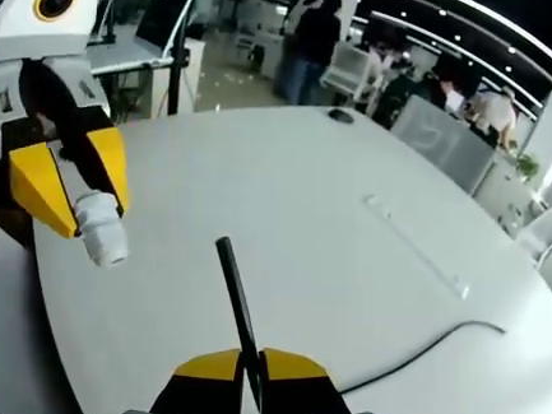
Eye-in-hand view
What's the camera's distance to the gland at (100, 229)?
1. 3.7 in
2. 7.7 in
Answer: 1. 3.7 in
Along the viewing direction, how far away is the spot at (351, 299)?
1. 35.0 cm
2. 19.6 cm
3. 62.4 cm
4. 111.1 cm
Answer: 1. 35.0 cm
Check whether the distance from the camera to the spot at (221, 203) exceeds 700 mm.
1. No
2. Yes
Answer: 1. No
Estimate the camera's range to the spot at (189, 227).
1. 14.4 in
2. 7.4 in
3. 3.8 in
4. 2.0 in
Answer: 1. 14.4 in
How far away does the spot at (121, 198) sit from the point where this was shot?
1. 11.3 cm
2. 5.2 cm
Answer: 1. 11.3 cm
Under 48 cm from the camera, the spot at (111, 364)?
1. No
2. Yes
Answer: 2. Yes
